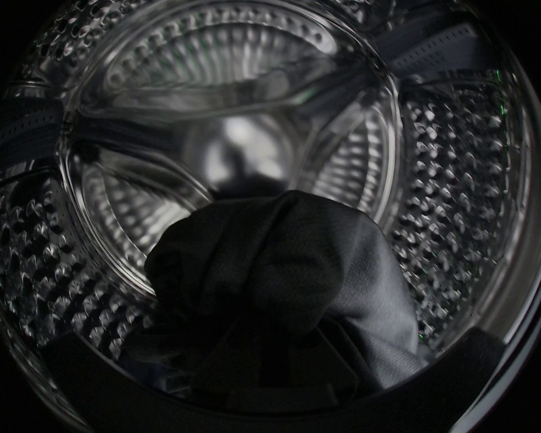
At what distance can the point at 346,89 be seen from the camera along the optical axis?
130 mm

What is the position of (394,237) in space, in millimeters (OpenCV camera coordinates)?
(215, 37, 201)

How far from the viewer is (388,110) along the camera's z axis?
0.155 m

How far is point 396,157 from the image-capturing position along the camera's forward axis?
0.622 feet

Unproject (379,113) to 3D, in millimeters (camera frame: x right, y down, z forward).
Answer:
(164, -154, 157)

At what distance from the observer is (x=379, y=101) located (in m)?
0.147

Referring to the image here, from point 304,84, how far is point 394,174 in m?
0.214

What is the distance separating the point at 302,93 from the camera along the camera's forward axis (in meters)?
0.115

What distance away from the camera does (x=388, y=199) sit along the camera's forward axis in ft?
0.714

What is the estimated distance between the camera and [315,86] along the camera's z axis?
0.381ft

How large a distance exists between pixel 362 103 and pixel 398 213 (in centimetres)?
18.5

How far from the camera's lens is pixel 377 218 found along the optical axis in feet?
0.765
